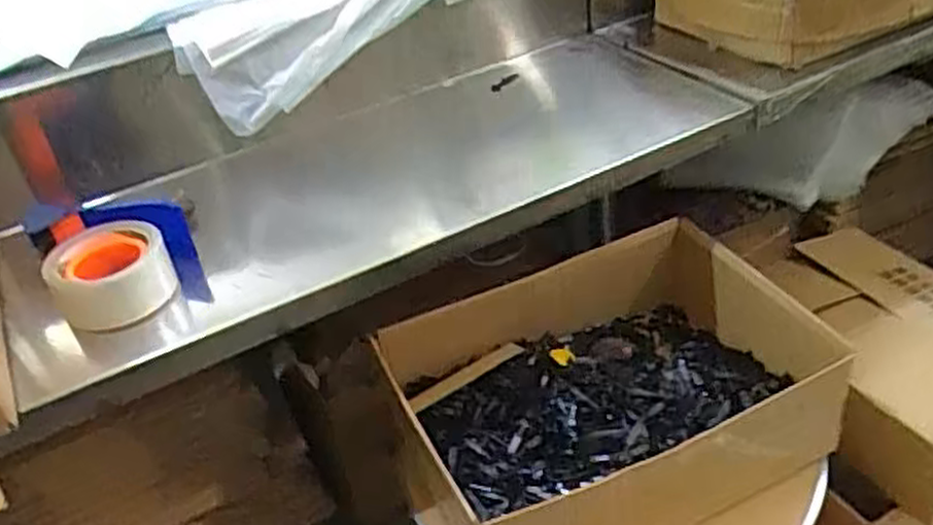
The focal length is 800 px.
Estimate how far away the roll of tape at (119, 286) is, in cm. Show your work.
Endpoints: (54, 303), (166, 249)
Real size ≈ 10.8 cm
Size in the image = √((166 - 54)² + (303 - 249)²) = 124 px
Distance = focal length · real size / size in the image = 800 · 10.8 / 124 = 69.7 cm
